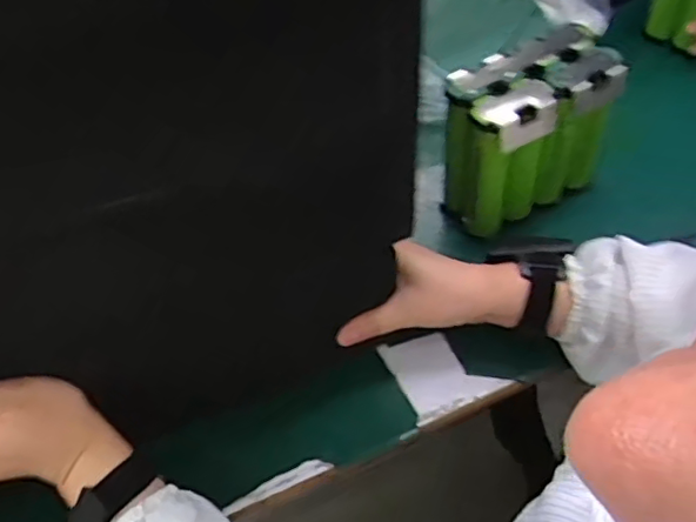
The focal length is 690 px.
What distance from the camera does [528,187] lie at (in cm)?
62.2

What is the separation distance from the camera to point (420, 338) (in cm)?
57.8

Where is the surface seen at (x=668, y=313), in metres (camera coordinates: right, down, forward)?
(0.223, 0.036, 0.482)

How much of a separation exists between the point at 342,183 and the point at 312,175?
0.019 m

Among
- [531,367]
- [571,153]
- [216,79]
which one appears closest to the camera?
[216,79]

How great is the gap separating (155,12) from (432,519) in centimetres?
78.9

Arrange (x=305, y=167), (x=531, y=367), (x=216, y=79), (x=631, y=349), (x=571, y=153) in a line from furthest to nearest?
(x=571, y=153)
(x=531, y=367)
(x=631, y=349)
(x=305, y=167)
(x=216, y=79)

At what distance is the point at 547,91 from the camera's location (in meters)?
0.536

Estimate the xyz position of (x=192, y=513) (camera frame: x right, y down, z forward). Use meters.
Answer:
(-0.096, 0.156, 0.427)

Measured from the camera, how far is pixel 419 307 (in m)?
0.511

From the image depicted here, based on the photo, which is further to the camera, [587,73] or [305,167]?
[587,73]

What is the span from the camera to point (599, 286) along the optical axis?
49.9 cm

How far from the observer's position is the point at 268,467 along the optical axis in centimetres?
51.2

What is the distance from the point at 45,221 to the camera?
34.6 centimetres

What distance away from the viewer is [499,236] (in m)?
0.616

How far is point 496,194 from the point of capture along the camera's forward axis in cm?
62.2

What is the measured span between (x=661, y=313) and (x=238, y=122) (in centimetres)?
32.0

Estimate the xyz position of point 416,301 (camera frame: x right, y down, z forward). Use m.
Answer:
(0.051, 0.030, 0.511)

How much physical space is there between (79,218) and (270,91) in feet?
0.380

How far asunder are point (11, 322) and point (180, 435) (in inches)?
6.08

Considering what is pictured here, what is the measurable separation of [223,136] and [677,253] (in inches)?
13.83

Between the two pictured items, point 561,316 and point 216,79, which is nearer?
point 216,79

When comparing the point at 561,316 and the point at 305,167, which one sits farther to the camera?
the point at 561,316
